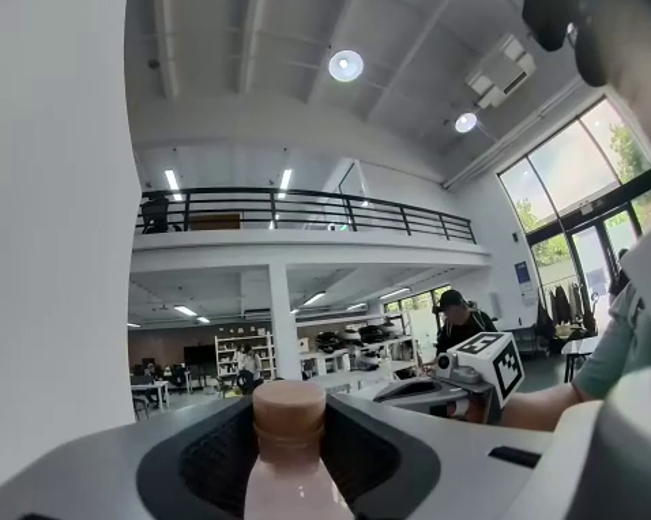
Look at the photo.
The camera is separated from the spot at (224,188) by 283 centimeters.
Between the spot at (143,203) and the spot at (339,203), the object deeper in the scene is the spot at (339,203).
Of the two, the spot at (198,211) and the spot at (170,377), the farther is the spot at (170,377).
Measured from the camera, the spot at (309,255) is 282 centimeters away.
